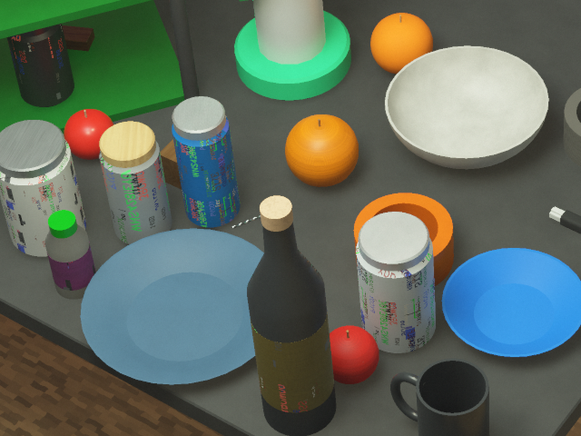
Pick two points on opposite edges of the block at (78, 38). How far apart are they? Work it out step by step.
Real span ≈ 3.5 cm
Opposite edges: (64, 37), (92, 39)
Span in pixels = √((92 - 64)² + (39 - 37)²) = 28 px
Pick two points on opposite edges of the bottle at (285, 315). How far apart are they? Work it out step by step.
Real span ≈ 7.3 cm
Opposite edges: (251, 319), (326, 312)
Span in pixels = √((326 - 251)² + (319 - 312)²) = 75 px
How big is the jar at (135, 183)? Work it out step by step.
Real span ≈ 13.6 cm
Opposite edges: (123, 122), (146, 237)
Span in pixels = √((146 - 123)² + (237 - 122)²) = 117 px
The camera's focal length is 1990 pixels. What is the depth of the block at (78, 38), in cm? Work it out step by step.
Distance = focal length · real span / span in pixels = 1990 · 3.5 / 28 = 248.8 cm
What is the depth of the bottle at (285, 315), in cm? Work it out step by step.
Distance = focal length · real span / span in pixels = 1990 · 7.3 / 75 = 193.7 cm
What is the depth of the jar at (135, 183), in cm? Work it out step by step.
Distance = focal length · real span / span in pixels = 1990 · 13.6 / 117 = 231.3 cm
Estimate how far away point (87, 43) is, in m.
2.454
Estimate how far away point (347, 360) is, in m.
2.045
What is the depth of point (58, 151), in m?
2.157
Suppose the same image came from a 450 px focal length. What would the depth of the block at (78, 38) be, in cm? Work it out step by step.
Distance = focal length · real span / span in pixels = 450 · 3.5 / 28 = 56.2 cm
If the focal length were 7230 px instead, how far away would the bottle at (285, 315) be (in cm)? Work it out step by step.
Distance = focal length · real span / span in pixels = 7230 · 7.3 / 75 = 703.7 cm
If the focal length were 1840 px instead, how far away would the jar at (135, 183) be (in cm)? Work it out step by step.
Distance = focal length · real span / span in pixels = 1840 · 13.6 / 117 = 213.9 cm
